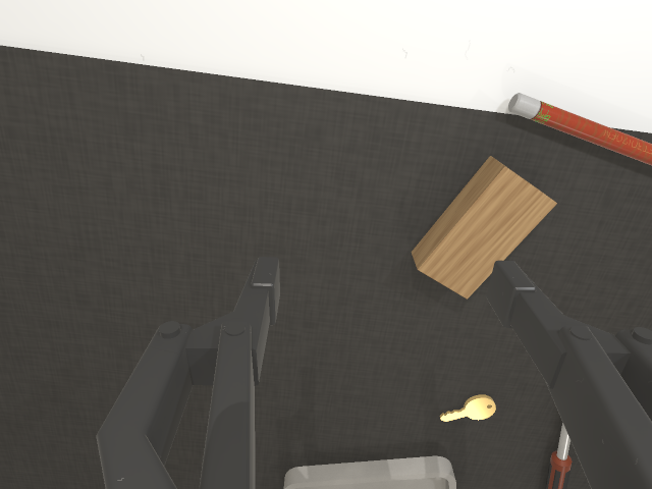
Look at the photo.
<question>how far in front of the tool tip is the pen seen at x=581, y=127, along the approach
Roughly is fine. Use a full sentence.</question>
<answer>Along where the gripper points, the separation between its tips and the pen seen at x=581, y=127 is 12 cm.</answer>
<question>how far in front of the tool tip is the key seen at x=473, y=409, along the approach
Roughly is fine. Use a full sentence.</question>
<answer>Along where the gripper points, the separation between its tips and the key seen at x=473, y=409 is 12 cm.</answer>
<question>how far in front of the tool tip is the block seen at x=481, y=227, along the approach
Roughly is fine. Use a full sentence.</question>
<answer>Along where the gripper points, the separation between its tips and the block seen at x=481, y=227 is 10 cm.</answer>
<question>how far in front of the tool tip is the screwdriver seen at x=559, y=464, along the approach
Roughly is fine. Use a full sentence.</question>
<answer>Along where the gripper points, the separation between its tips and the screwdriver seen at x=559, y=464 is 10 cm.</answer>
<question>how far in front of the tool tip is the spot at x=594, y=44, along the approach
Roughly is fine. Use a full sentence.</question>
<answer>Along where the gripper points, the separation between its tips and the spot at x=594, y=44 is 13 cm.</answer>
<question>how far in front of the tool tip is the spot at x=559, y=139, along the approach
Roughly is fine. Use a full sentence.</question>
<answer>Along where the gripper points, the separation between its tips and the spot at x=559, y=139 is 13 cm.</answer>
